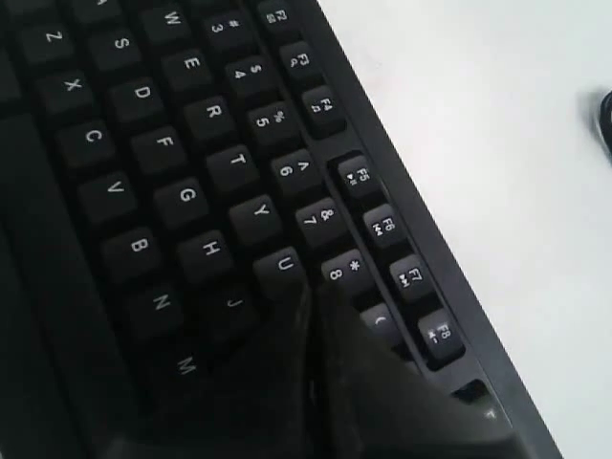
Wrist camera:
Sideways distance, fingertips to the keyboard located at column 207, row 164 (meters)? left: 0.032 meters
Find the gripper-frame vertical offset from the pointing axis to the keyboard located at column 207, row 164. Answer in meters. up: 0.035 meters
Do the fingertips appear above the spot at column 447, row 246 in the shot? no
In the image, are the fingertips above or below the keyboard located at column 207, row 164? below
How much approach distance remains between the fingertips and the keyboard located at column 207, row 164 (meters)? 0.044 meters
